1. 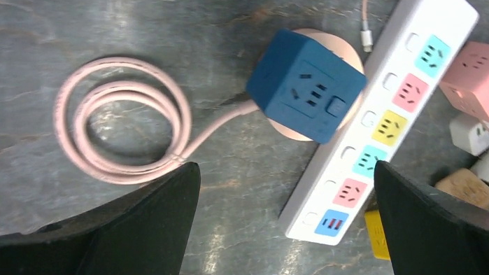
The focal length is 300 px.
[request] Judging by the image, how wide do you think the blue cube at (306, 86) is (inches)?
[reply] About 3 inches
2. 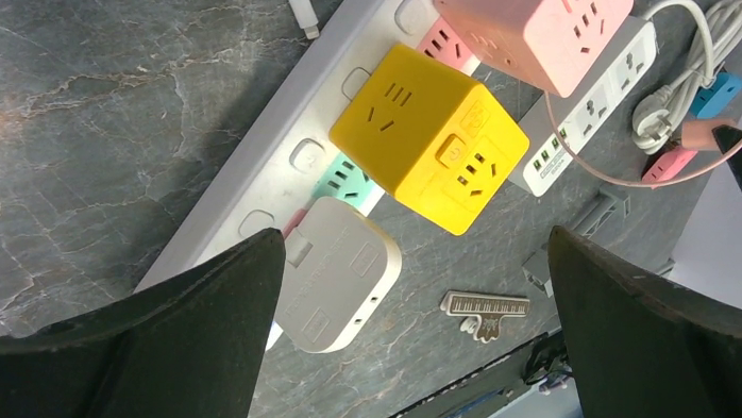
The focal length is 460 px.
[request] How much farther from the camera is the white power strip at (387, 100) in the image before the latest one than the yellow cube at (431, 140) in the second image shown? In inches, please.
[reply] 5 inches
